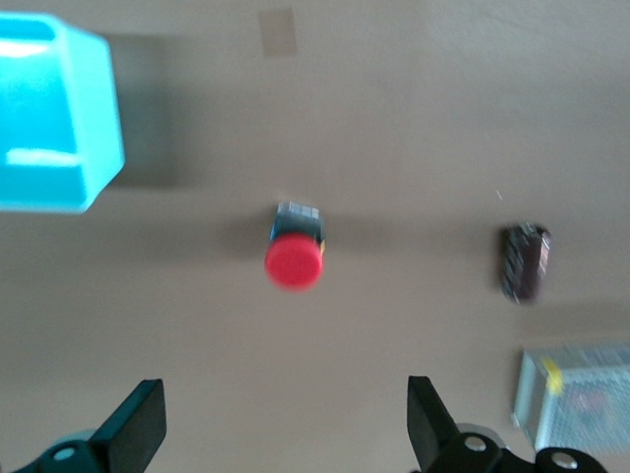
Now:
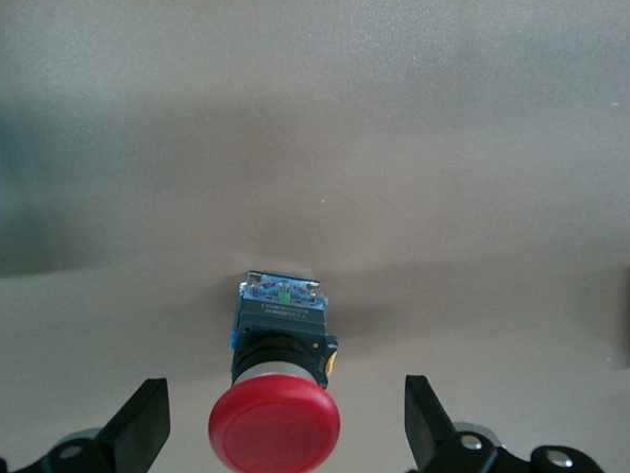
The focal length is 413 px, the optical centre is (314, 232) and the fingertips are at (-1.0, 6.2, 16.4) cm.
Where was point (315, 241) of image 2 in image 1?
[320, 188]
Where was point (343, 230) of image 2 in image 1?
[336, 185]
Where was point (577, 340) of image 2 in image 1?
[463, 270]
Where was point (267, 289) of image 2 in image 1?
[292, 209]
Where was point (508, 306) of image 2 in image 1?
[424, 244]
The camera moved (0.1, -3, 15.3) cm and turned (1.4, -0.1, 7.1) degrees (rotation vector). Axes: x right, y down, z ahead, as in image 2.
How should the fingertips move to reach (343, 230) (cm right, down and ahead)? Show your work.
In image 1: (336, 185)
Lens distortion: small
Corrected for the turn = (336, 185) rotated by (-1.4, 0.1, -7.1) degrees = (331, 193)
Parallax in y = 193 - 230 = -37 px
Pixels from centre = 193 - 232 = -39 px
Depth = (focal length · move down - pixels from centre · move ahead) / parallax = (413 · (-3) - (-39) · 15.3) / (-37) = (-1239 - (-596.7)) / (-37) = -642.3 / (-37) = 17.4 cm
Right of the camera = (x - centre x) · depth / focal length = (343 - 314) · 17.4 / 413 = 1.2 cm
Down from the camera = (y - centre y) · depth / focal length = (230 - 232) · 17.4 / 413 = -0.1 cm
From the fingertips = (right, down, depth) - fingertips = (1.2, -0.1, 17.4) - (-1.0, 6.2, 16.4) = (2.2, -6.3, 1.0) cm
Is that point where the fingertips would close? no
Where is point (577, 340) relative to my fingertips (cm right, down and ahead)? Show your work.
In image 1: (463, 270)
Lens distortion: small
Corrected for the turn = (463, 270) rotated by (-1.4, 0.1, -7.1) degrees = (468, 261)
Parallax in x = 468 - 577 = -109 px
Pixels from centre = 468 - 314 = 154 px
Depth = (focal length · move right - pixels from centre · move ahead) / parallax = (413 · 0.1 - 154 · 15.3) / (-109) = (41.3 - 2356.2) / (-109) = -2314.9 / (-109) = 21.2 cm
Right of the camera ≈ 13.6 cm
Down from the camera ≈ 5.7 cm
From the fingertips = (right, down, depth) - fingertips = (13.6, 5.7, 21.2) - (-1.0, 6.2, 16.4) = (14.6, -0.5, 4.8) cm
Is that point where the fingertips would close? no
